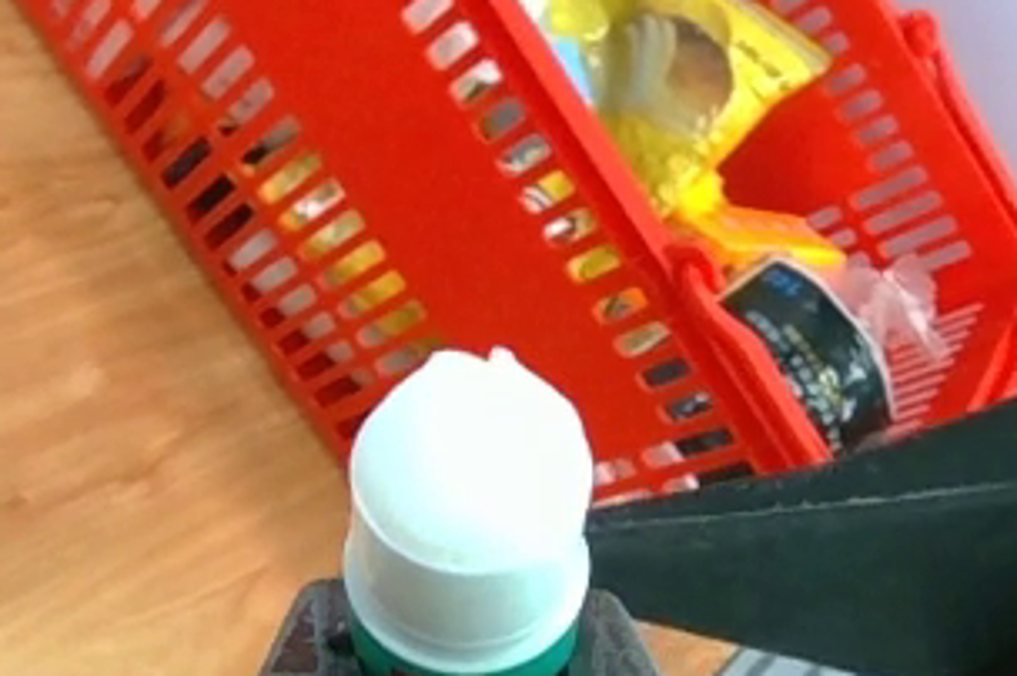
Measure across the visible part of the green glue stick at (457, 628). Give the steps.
True span: about 1.7 cm
Edge pixels: (354, 624), (574, 633)
Span in the image = sqrt((574 - 354)^2 + (633 - 624)^2) = 220 px
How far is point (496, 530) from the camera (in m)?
0.099
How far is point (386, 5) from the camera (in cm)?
52.4
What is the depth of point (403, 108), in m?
0.546
